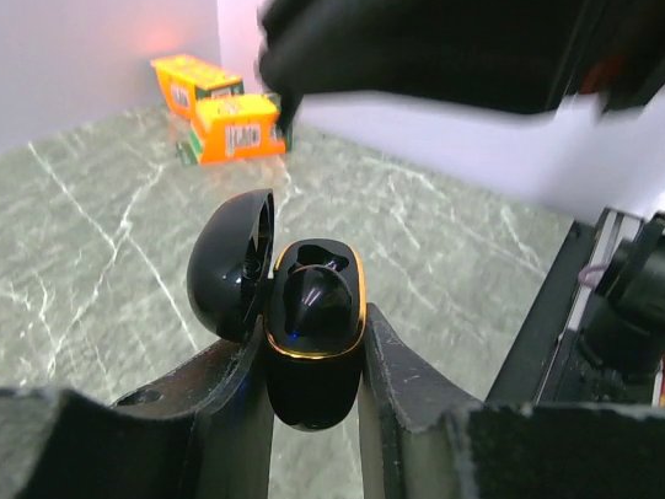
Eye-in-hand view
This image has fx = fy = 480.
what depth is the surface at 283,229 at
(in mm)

Approx. 574 millimeters.

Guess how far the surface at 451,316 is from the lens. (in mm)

Approx. 473 millimeters.

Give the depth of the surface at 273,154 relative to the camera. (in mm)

Approx. 722 millimeters.

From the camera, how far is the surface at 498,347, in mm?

Approx. 445 millimeters.

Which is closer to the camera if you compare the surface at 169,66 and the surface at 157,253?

The surface at 157,253.

